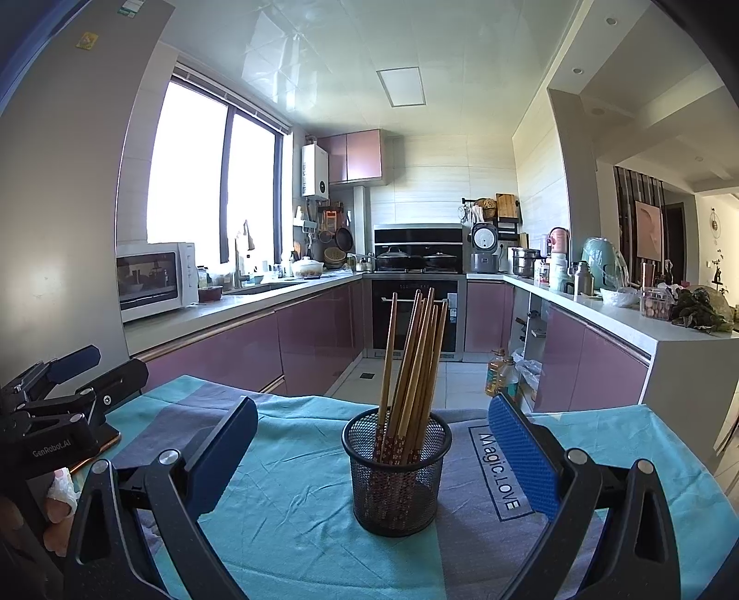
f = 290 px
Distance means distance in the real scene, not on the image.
distance point column 555, row 350 to point column 417, row 185: 219 cm
deeper of point column 318, row 452 and point column 551, row 140: point column 551, row 140
deeper object, the white microwave vs point column 523, row 214: point column 523, row 214
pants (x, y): pants not visible
